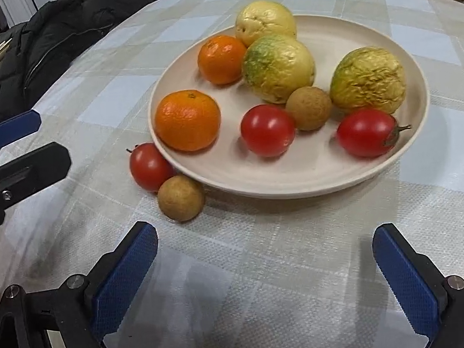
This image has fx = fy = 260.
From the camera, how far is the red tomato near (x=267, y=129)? 5.4 inches
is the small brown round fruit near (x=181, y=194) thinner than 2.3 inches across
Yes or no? yes
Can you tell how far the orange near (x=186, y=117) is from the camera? 5.7 inches
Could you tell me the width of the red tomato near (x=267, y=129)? 1.2 inches
